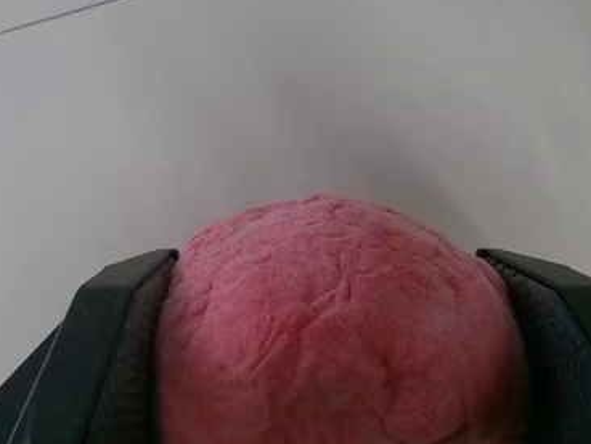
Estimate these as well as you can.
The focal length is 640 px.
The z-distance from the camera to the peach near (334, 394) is 6.9cm.
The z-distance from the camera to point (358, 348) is 7.1cm.
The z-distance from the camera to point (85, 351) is 6.7cm.
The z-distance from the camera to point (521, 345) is 8.2cm.
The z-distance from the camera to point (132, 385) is 7.1cm.
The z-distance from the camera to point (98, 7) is 20.0cm.
